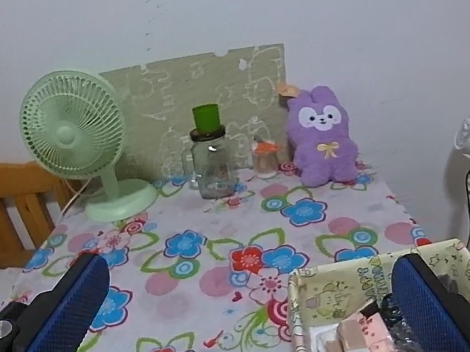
Operator: If you were moving the pale yellow cartoon-print fabric bin seen at (324,295) instead, would you move it left or right, as the camera sees it, to put it dead centre?
Robot: left
Operator: If a robot misplaced the purple plush bunny onto the green desk fan's location, which direction in the image fixes it, right or left?
Robot: right
Operator: To close the gap between the purple plush bunny and the green desk fan by moving only the purple plush bunny, which way should the arm slide it in the image, left or right?
Robot: left
